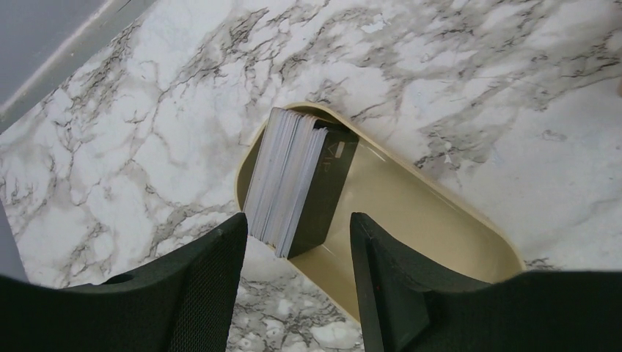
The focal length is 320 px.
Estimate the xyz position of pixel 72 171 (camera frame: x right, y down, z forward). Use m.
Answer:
(-0.275, -0.009, 0.358)

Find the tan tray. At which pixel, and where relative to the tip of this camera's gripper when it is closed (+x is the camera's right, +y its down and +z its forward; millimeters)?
[418,213], offset (80, 4, 71)

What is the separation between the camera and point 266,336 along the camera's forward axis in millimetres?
283

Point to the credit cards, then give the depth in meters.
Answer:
(286, 183), 0.197 meters

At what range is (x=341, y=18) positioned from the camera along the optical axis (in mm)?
233

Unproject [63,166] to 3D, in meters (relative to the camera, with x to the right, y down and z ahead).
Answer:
(-0.290, -0.015, 0.363)

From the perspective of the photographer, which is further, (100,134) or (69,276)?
(69,276)

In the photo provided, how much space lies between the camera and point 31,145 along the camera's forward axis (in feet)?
1.252

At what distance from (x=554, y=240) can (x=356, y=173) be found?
0.436 ft

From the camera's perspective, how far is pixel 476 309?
44 millimetres

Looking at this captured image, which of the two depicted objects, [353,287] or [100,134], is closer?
[353,287]

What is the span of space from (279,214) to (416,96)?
12.4 centimetres

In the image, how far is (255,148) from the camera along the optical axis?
8.67 inches

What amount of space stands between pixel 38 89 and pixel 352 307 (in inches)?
17.10

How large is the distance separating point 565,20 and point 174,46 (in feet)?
0.976

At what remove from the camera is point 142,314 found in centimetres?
5.6

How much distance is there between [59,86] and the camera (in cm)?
35.3

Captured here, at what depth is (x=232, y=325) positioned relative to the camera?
29.6cm

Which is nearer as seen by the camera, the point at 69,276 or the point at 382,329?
the point at 382,329
